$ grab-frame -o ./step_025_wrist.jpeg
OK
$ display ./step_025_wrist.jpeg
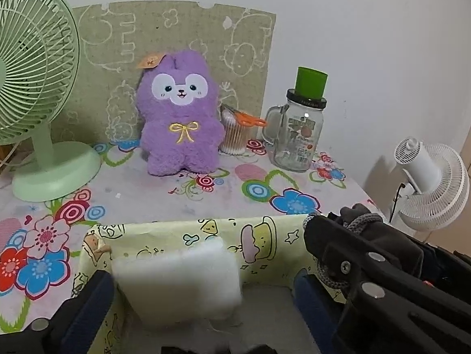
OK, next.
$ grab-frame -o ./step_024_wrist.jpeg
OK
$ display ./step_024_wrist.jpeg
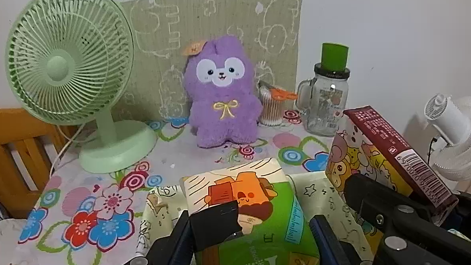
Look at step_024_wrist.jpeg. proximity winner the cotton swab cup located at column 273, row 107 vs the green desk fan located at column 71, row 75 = green desk fan
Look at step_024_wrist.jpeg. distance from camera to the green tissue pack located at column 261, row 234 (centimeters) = 9.8
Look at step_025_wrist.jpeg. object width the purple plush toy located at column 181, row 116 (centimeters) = 12.3
